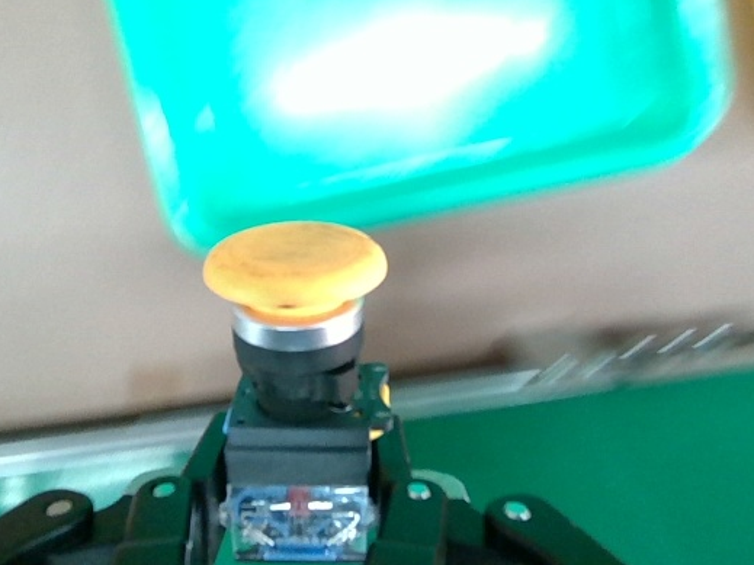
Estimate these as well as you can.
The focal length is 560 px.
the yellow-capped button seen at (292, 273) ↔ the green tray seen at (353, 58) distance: 17.6 cm
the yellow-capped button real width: 4.1 cm
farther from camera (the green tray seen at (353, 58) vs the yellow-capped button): the green tray
